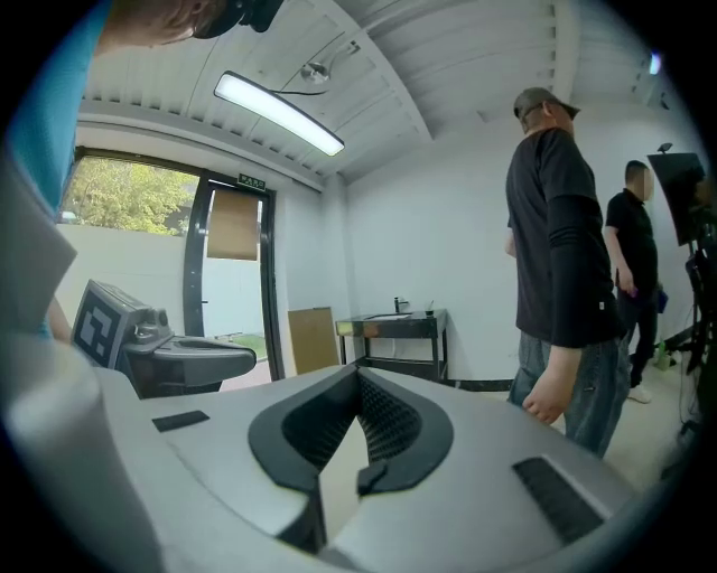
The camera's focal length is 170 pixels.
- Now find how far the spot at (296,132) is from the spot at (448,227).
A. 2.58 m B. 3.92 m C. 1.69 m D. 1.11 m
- C
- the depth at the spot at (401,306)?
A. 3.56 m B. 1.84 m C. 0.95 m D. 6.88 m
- B
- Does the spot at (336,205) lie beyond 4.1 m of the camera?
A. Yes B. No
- B
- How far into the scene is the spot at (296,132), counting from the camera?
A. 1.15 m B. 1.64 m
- A
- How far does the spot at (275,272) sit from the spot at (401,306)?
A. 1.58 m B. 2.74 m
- A
